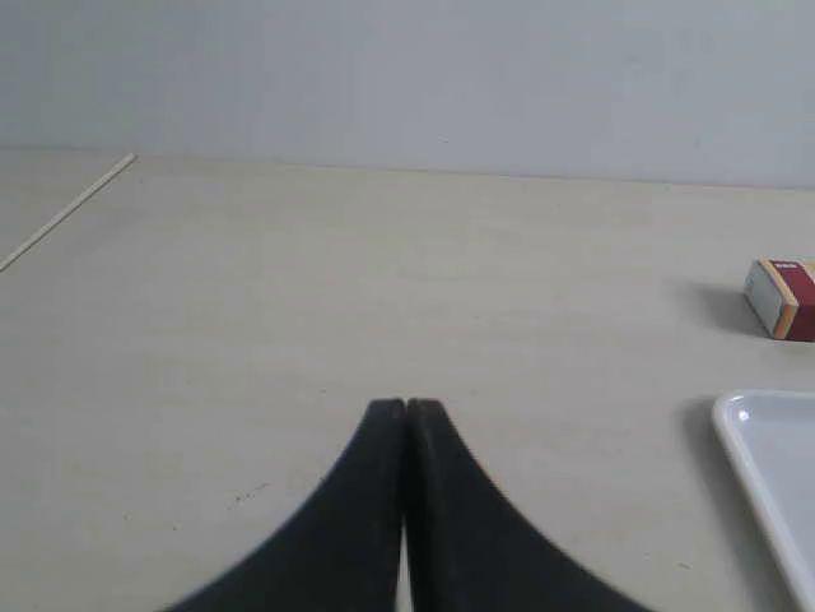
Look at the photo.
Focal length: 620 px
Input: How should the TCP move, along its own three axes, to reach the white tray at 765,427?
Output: 20.5 centimeters to the right / 13.6 centimeters down / 20.9 centimeters forward
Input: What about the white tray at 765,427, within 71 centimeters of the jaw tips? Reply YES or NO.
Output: YES
